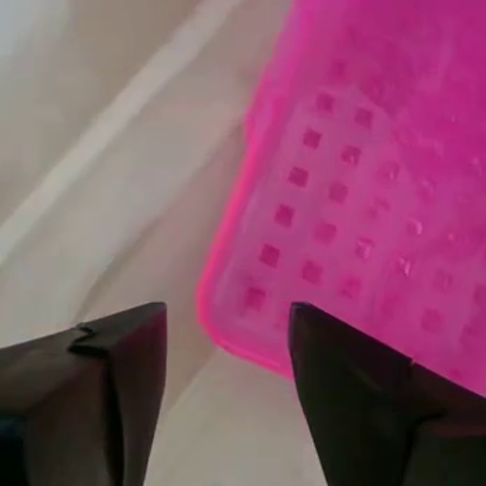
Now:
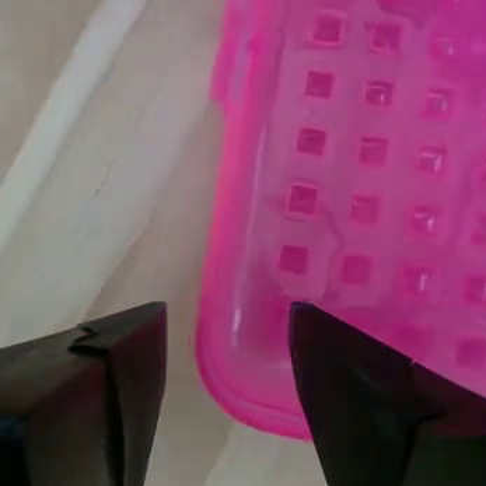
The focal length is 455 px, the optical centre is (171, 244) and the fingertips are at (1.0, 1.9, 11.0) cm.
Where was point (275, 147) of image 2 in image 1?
[273, 175]
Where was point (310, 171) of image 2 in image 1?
[293, 197]
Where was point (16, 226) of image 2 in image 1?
[69, 190]
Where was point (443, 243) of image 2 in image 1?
[372, 266]
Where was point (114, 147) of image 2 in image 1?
[157, 148]
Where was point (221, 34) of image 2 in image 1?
[256, 89]
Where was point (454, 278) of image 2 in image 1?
[377, 292]
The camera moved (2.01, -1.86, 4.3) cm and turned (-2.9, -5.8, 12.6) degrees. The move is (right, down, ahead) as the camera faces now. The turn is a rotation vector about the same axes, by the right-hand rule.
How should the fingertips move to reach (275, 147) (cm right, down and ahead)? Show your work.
Same point in image 1: (273, 175)
Lens distortion: small
With the camera's turn undone = (273, 175) rotated by (2.9, 5.8, -12.6) degrees = (303, 123)
Shift in x = 303 - 275 = 28 px
Pixels from centre = 303 - 171 = 132 px
Depth = (focal length * move right - pixels from centre * move ahead) / shift = (455 * 2.01 - 132 * 4.3) / 28 = (914.55 - 567.6) / 28 = 346.95 / 28 = 12.4 cm
Right of the camera = (x - centre x) * depth / focal length = (275 - 171) * 12.4 / 455 = 2.8 cm
Down from the camera = (y - centre y) * depth / focal length = (147 - 244) * 12.4 / 455 = -2.6 cm
From the fingertips = (right, down, depth) - fingertips = (2.8, -2.6, 12.4) - (1.0, 1.9, 11.0) = (1.8, -4.5, 1.4) cm
If I closed now, would that point be between the fingertips? no
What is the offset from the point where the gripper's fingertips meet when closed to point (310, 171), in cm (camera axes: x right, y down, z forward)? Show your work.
Same point in image 1: (293, 197)
Lens distortion: small
With the camera's turn undone = (293, 197) rotated by (2.9, 5.8, -12.6) degrees = (328, 140)
Shift in y = 140 - 171 = -31 px
Pixels from centre = 140 - 244 = -104 px
Depth = (focal length * move down - pixels from centre * move ahead) / shift = (455 * (-1.86) - (-104) * 4.3) / (-31) = (-846.3 - (-447.2)) / (-31) = -399.1 / (-31) = 12.9 cm
Right of the camera = (x - centre x) * depth / focal length = (310 - 171) * 12.9 / 455 = 3.9 cm
Down from the camera = (y - centre y) * depth / focal length = (171 - 244) * 12.9 / 455 = -2.1 cm
From the fingertips = (right, down, depth) - fingertips = (3.9, -2.1, 12.9) - (1.0, 1.9, 11.0) = (2.9, -4.0, 1.9) cm
If I closed now, would that point be between the fingertips? no
